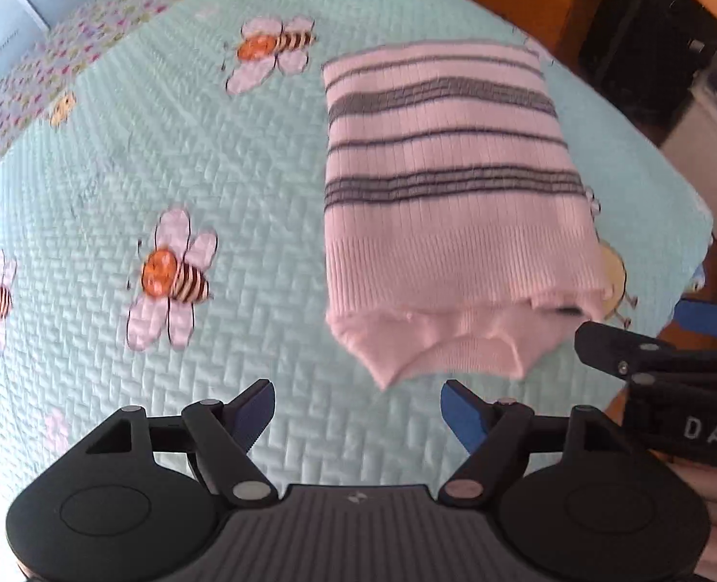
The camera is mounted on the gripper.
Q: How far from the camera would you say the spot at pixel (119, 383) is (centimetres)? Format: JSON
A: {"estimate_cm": 28.4}
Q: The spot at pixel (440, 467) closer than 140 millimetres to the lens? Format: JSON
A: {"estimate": false}
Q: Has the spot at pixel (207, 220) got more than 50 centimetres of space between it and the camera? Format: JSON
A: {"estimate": false}
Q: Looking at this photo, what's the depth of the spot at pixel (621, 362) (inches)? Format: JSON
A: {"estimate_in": 4.4}
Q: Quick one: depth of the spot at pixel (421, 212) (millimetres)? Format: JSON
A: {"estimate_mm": 268}
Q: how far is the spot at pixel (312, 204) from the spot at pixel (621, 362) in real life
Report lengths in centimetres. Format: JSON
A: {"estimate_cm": 26.9}
